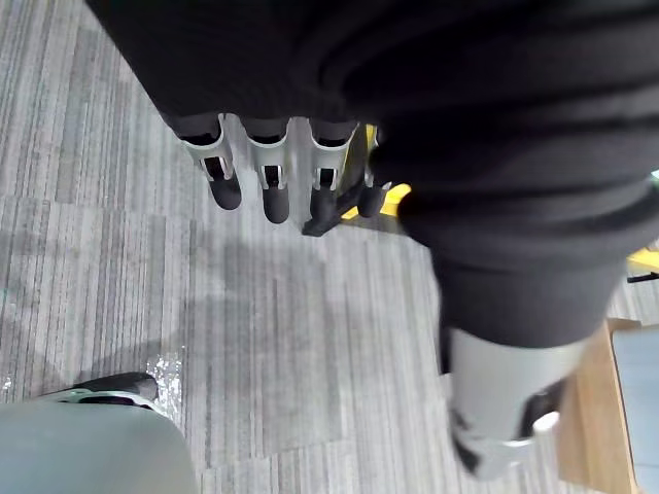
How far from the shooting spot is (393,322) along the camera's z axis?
0.778m

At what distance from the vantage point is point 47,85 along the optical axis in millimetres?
551

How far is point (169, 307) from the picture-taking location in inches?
21.84

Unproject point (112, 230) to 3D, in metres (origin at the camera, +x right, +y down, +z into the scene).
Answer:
(-0.396, -0.048, 0.548)

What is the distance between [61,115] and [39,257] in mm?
258

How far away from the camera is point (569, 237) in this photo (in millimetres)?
73

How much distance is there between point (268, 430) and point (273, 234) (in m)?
0.385

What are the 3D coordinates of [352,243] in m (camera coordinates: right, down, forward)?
(0.035, -0.034, 0.764)

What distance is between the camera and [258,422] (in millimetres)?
582

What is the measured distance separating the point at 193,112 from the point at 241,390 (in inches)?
23.14

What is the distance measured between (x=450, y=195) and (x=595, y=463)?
4.416ft

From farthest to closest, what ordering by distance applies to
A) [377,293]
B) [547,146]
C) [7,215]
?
[377,293]
[7,215]
[547,146]

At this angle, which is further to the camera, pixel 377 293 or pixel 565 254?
pixel 377 293

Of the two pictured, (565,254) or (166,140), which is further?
(166,140)

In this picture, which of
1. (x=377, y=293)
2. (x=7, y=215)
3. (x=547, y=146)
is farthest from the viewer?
(x=377, y=293)

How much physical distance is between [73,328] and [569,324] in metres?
0.645

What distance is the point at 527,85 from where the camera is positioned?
0.156 feet

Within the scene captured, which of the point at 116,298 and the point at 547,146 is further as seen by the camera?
the point at 116,298

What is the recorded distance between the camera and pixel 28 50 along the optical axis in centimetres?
54.8

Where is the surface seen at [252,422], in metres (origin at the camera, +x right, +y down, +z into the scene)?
(-0.158, 0.305, 0.577)

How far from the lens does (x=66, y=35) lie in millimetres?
584

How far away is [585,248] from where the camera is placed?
7.4 cm

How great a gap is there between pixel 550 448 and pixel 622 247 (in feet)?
4.176
